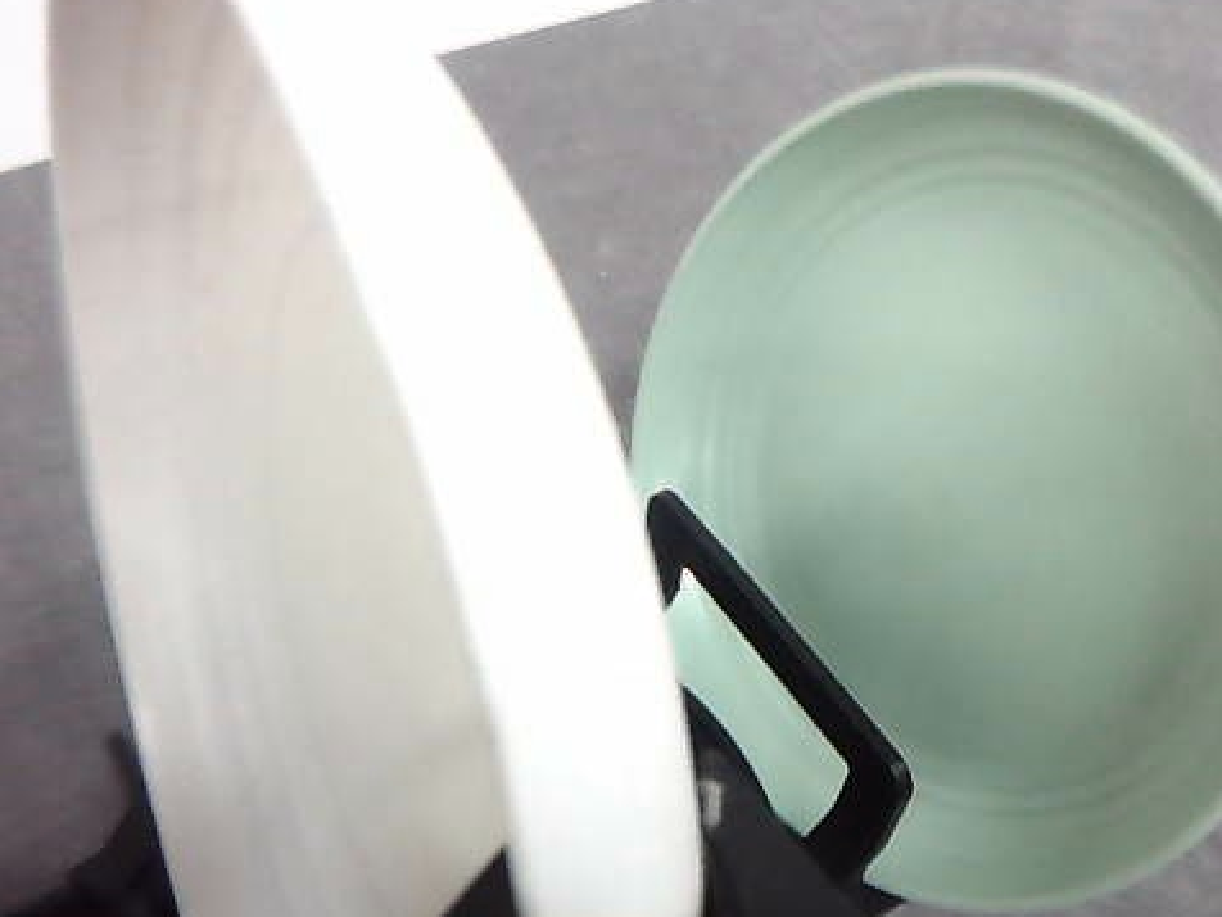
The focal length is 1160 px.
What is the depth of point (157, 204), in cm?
19.2
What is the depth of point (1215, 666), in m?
0.250
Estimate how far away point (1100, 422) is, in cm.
27.4
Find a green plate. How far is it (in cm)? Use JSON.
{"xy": [999, 471], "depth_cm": 29.6}
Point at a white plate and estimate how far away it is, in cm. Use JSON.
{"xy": [309, 599], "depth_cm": 20.0}
